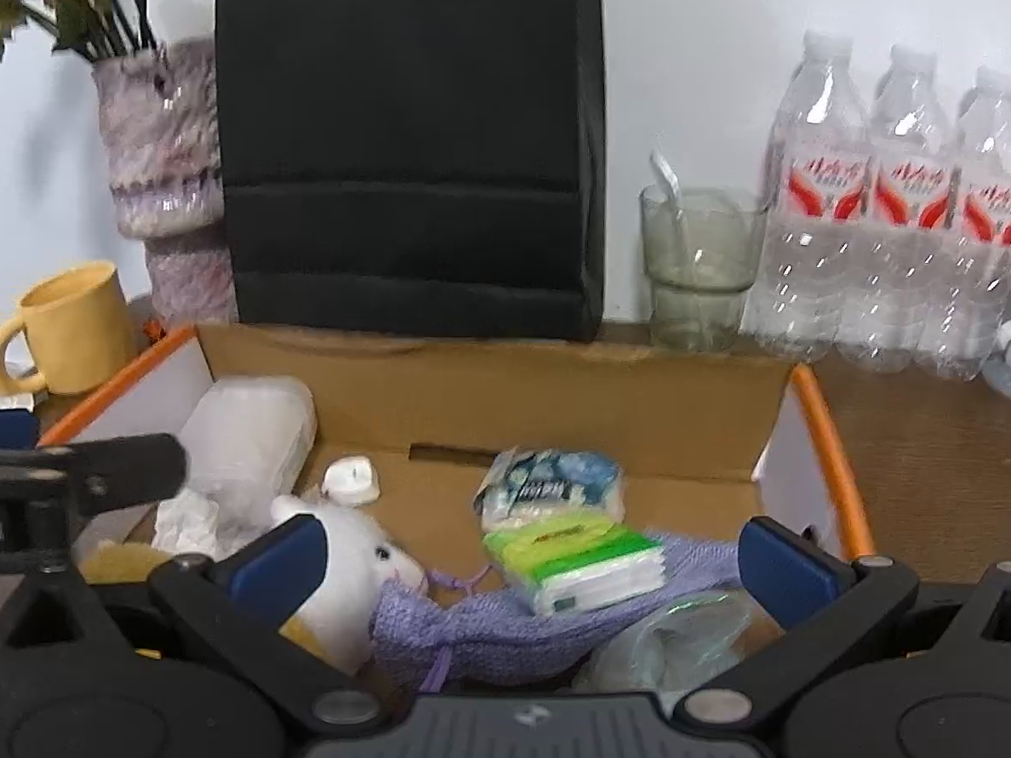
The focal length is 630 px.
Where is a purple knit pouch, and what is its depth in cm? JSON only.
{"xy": [499, 634], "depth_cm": 17.5}
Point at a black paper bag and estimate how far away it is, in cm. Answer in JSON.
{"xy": [411, 97], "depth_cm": 34.0}
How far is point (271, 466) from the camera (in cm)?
28.1
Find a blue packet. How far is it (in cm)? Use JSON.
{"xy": [554, 481], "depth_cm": 28.5}
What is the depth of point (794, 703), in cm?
5.8
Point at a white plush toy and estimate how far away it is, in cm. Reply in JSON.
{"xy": [356, 565], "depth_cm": 21.5}
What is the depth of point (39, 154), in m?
0.57
